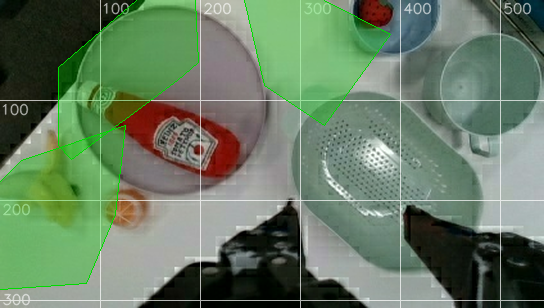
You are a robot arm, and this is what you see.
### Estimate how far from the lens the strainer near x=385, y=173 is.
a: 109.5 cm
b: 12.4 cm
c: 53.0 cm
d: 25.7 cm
c

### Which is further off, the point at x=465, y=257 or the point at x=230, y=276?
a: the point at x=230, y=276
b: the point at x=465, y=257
b

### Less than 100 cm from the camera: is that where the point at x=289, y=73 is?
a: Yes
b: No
a

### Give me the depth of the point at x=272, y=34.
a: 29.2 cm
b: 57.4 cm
b

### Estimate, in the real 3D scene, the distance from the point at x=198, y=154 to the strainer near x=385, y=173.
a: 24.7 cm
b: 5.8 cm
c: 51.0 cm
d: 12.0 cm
a

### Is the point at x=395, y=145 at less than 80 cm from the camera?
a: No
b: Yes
b

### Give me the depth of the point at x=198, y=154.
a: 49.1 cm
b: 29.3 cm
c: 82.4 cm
a

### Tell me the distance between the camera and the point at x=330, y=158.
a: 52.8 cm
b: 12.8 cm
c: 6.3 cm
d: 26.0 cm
a

